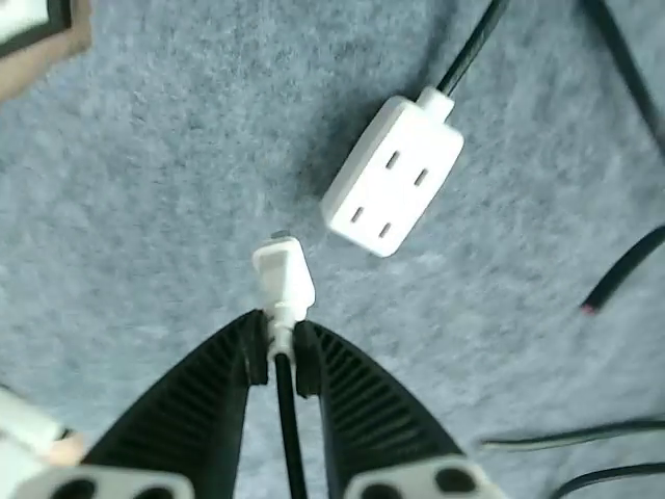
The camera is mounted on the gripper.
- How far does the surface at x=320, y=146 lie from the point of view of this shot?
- Around 7.4 in.
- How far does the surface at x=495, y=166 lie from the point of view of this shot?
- Around 8.1 in.
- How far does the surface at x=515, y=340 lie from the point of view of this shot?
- Around 9.5 in.
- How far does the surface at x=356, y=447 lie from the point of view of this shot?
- Around 3.4 in.
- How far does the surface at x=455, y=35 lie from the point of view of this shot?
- Around 7.2 in.
